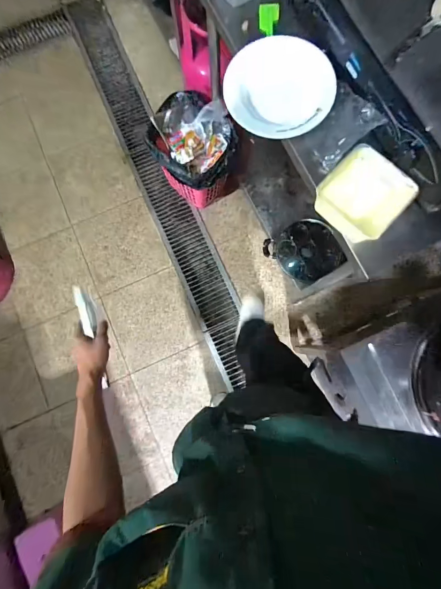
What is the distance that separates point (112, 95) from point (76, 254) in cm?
90.7

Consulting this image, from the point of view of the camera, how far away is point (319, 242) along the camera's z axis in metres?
1.30

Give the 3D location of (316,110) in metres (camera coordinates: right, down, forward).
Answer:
(0.215, -0.412, 0.691)

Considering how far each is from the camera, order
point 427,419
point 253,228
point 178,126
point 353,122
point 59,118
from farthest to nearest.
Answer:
point 59,118 > point 253,228 > point 178,126 > point 427,419 > point 353,122

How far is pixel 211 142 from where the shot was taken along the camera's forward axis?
1.21m

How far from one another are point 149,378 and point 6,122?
5.289ft

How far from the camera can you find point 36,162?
5.400 feet

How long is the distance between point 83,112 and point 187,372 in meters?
1.51

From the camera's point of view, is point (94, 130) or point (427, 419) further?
point (94, 130)

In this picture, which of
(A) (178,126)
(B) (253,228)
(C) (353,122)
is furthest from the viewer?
(B) (253,228)

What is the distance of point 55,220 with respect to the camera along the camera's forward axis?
1552 mm

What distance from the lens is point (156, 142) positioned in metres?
1.22

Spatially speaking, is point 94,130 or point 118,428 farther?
point 94,130

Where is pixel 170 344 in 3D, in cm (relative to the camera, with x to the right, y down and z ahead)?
(-24.2, 24.2, 148.4)

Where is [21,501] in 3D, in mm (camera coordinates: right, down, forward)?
(-875, 910, 1362)

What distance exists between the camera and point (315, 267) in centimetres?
132.4

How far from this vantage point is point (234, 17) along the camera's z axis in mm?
763

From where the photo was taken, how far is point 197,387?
4.746 ft

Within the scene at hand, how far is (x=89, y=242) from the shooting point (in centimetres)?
156.1

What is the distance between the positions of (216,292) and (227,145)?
67.8 centimetres

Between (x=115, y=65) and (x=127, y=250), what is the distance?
3.455ft

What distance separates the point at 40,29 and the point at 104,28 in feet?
1.30

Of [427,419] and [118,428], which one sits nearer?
[427,419]
